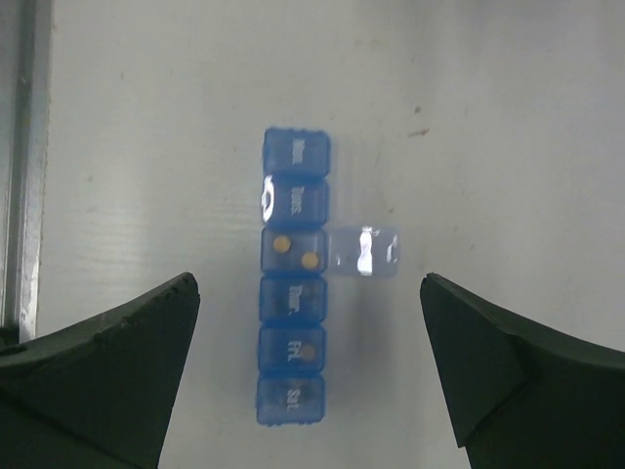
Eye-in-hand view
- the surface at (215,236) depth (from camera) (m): 0.234
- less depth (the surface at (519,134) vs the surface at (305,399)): surface at (305,399)
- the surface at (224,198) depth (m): 0.236
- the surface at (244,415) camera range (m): 0.232
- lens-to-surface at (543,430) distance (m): 0.073
